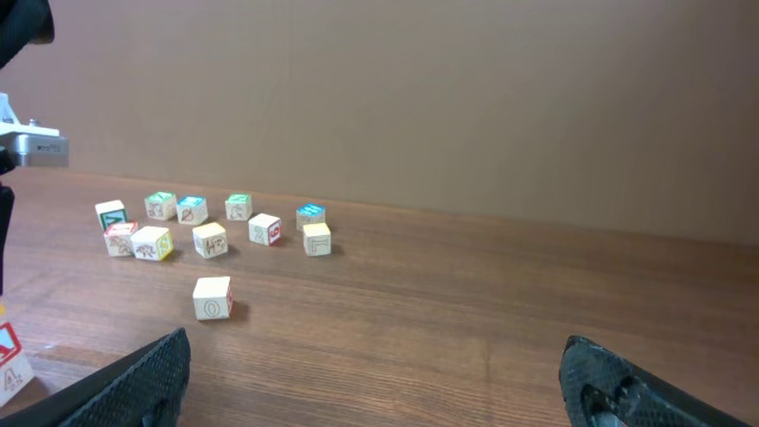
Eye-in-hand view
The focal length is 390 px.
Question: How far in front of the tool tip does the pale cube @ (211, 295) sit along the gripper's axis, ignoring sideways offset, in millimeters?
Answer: 221 millimeters.

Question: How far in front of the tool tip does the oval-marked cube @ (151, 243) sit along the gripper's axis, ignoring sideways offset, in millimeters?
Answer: 317 millimeters.

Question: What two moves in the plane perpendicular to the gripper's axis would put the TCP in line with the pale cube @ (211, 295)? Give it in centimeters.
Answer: Left by 15.5 centimeters and down by 14.9 centimeters.

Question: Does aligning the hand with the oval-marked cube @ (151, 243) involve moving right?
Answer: No.

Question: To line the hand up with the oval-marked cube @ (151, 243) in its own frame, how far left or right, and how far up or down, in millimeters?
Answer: Left by 264 millimeters and down by 147 millimeters.

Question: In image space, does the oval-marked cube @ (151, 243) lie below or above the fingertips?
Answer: Above.

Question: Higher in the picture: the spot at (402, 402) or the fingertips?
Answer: The fingertips.

